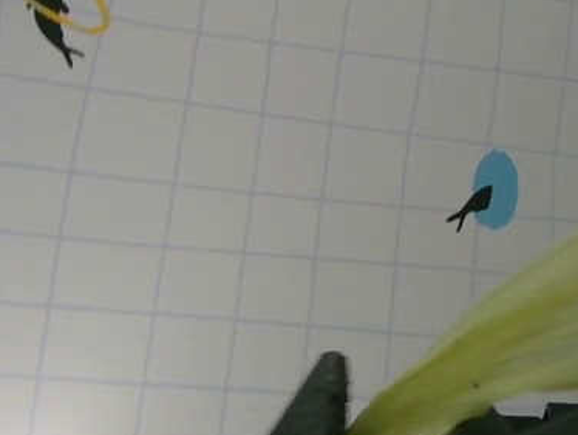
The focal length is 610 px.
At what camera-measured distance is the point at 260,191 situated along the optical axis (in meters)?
0.626

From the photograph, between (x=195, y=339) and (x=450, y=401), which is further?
(x=195, y=339)

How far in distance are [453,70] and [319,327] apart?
1.000ft

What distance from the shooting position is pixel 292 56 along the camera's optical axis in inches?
24.83

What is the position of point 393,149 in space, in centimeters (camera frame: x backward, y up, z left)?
(-62.6, 7.1, -11.0)

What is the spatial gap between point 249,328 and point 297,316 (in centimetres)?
4.8

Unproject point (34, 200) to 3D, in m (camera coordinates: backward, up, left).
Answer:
(-0.626, 0.018, 0.244)

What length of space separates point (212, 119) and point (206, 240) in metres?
0.122

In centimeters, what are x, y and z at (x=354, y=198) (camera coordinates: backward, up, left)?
(-62.4, 1.9, -6.9)

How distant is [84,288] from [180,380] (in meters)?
0.128

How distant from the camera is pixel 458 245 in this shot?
621 mm

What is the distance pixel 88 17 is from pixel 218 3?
0.429ft

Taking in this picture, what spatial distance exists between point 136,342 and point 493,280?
36.2 centimetres

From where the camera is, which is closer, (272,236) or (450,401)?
(450,401)

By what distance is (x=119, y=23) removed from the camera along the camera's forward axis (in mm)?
632

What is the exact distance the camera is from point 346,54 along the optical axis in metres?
0.630

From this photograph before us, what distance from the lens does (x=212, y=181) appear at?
2.055 feet

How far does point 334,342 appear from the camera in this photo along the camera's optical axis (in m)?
0.619

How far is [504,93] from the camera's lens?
2.056 feet

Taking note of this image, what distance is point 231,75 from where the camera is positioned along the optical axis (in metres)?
0.630

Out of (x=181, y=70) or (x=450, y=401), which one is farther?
(x=181, y=70)
